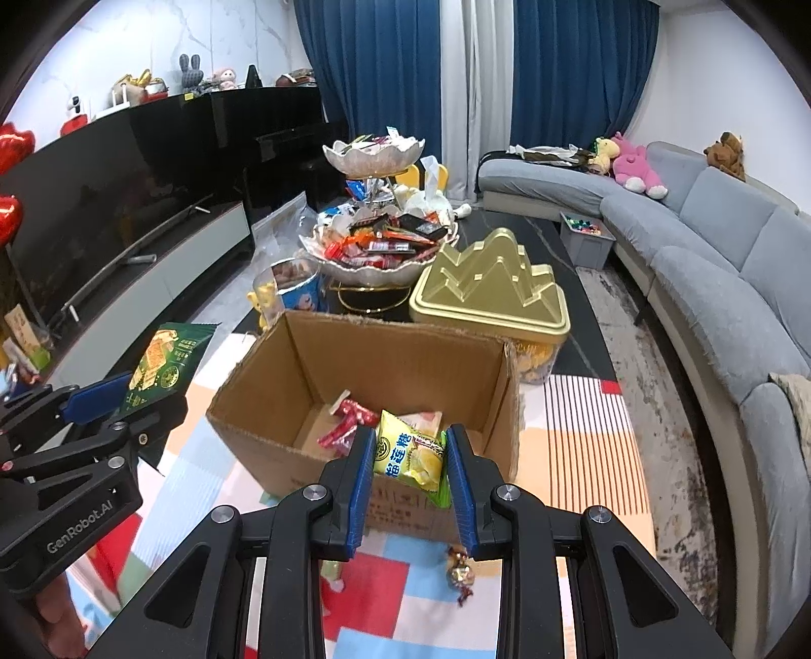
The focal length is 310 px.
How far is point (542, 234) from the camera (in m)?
0.80
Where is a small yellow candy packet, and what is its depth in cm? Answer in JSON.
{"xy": [409, 456], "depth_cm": 10.3}
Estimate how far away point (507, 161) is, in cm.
157.7
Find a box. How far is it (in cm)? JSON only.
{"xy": [268, 410], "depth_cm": 29.2}
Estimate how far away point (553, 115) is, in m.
1.71
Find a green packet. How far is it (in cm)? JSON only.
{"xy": [173, 355], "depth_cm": 13.4}
